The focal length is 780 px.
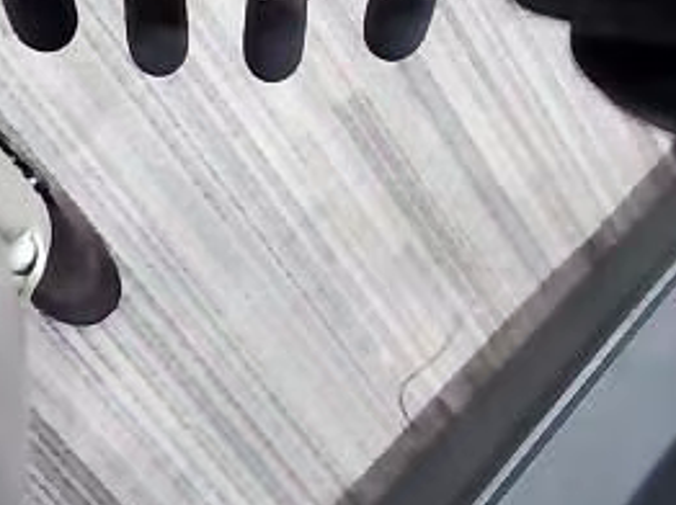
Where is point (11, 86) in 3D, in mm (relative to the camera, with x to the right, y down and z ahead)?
(-223, -114, 515)

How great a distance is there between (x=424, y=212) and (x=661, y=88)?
0.619m

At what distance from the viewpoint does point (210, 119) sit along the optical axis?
0.590 m

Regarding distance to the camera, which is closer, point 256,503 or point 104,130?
point 104,130

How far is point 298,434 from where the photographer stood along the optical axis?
2.071 feet

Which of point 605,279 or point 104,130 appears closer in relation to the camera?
point 104,130

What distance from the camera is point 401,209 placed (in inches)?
26.72

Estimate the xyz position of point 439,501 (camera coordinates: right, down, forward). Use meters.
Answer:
(0.074, 0.185, 0.598)

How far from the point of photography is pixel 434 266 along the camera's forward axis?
0.698 m

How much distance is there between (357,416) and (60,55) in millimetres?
368

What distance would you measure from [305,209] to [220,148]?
0.286 feet

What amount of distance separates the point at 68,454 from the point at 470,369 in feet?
1.174

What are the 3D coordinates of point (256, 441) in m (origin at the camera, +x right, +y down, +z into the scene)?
(-0.065, 0.149, 0.613)

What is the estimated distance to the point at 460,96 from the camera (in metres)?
0.707

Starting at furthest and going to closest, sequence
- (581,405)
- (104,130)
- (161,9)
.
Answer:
(581,405) > (104,130) > (161,9)

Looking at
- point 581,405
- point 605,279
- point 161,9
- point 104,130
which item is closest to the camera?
point 161,9

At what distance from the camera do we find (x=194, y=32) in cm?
58.3

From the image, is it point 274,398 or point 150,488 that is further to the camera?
point 274,398

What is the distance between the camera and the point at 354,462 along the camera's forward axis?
659 millimetres

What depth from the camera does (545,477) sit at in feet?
1.952

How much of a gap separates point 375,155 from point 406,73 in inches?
3.05

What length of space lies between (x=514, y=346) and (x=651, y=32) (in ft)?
2.281

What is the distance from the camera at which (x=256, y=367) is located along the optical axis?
0.613 metres
